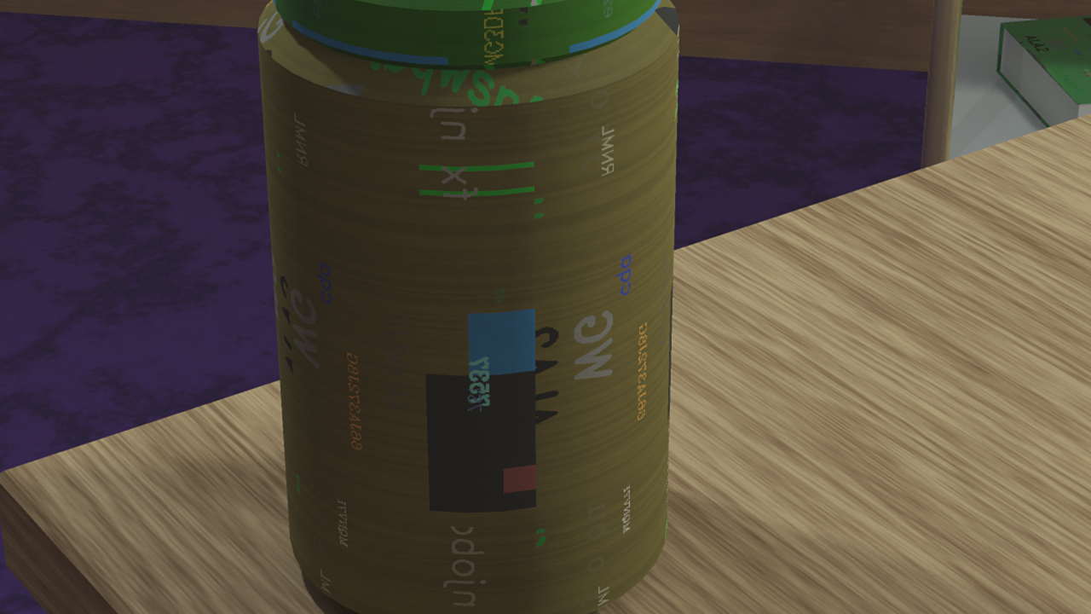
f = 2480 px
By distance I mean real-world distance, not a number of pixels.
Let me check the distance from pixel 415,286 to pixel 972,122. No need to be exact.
117 centimetres
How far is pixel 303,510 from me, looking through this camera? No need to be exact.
54 centimetres
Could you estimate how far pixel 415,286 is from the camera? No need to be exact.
49 centimetres
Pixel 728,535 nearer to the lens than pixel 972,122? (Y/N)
Y
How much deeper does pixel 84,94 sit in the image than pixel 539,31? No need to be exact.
253 centimetres
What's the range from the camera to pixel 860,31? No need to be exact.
304 centimetres
